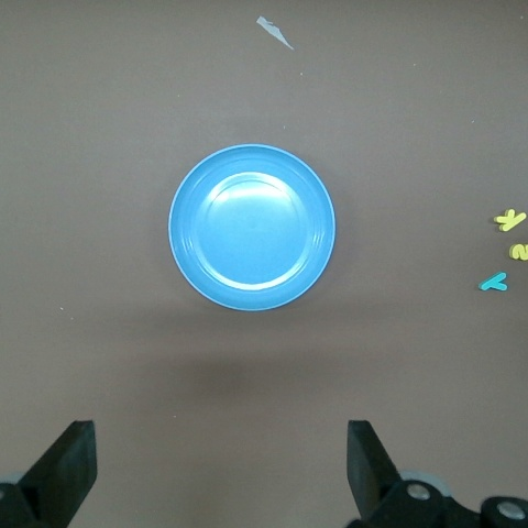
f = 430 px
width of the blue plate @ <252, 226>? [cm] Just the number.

19.9

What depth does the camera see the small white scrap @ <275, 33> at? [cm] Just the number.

50.2

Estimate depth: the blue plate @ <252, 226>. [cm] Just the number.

52.2

